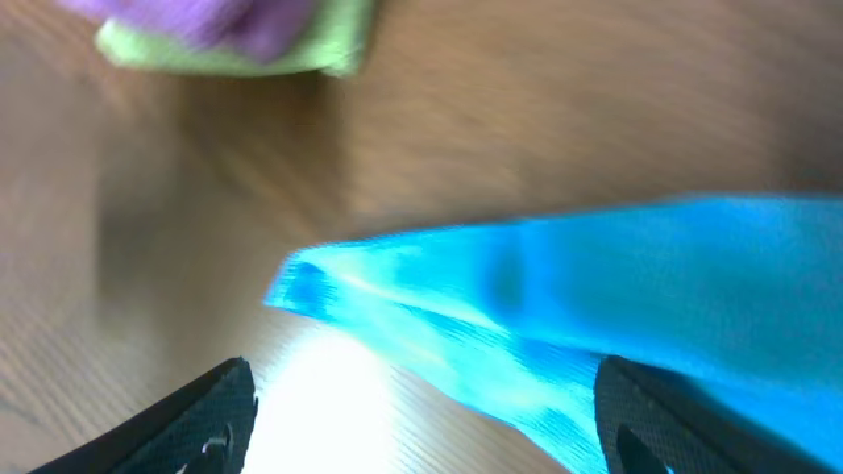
> How far do I shift left or right to line up with the yellow-green cloth located at <329, 48>? Use centimeters.
left by 4.8
> my fingertips and the purple cloth located at <256, 25>, less than 14 centimeters apart?
no
> Distance from the jaw tips to the yellow-green cloth located at <329, 48> along the approach axis? Use centimeters. Leave out the unit.
17.9
> Homework: given the wrist camera view, must the robot's hand move up or down to point directly at the yellow-green cloth located at <329, 48>?
up
